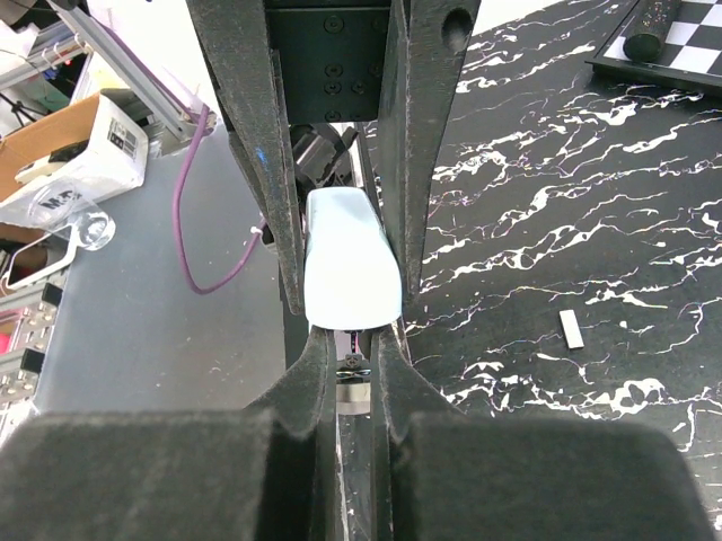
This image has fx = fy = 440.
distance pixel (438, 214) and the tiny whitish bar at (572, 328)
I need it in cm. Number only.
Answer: 19.5
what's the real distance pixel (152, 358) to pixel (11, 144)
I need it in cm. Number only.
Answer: 51.3
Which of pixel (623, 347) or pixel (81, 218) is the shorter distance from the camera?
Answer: pixel (623, 347)
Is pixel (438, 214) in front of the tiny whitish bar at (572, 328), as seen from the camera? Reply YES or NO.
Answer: NO.
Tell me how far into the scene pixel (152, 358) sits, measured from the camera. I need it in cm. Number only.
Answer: 55.8
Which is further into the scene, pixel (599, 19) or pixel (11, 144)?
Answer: pixel (11, 144)
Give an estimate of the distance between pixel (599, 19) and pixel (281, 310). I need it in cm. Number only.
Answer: 55.9
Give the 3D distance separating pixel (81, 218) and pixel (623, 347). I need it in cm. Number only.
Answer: 78.2
